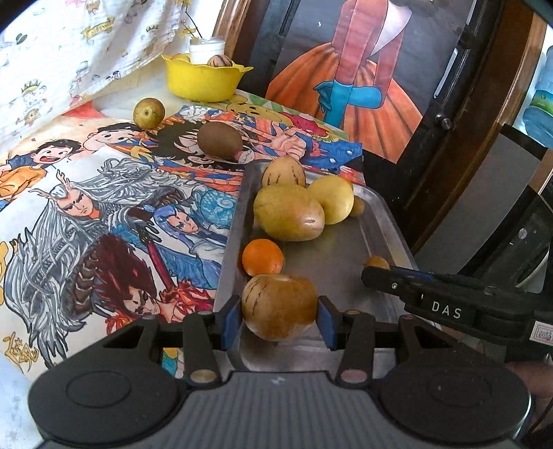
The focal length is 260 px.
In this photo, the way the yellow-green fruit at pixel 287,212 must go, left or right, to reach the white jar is left.
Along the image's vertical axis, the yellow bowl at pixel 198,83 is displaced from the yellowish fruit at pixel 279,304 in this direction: up.
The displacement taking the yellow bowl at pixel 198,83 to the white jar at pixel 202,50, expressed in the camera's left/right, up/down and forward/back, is 1 cm to the right, 7 cm up and 3 cm back.
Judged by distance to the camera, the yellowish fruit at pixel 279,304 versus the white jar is closer.
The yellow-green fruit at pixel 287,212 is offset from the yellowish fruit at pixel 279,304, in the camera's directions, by 1 cm to the right, 6 cm up and 8 cm forward.
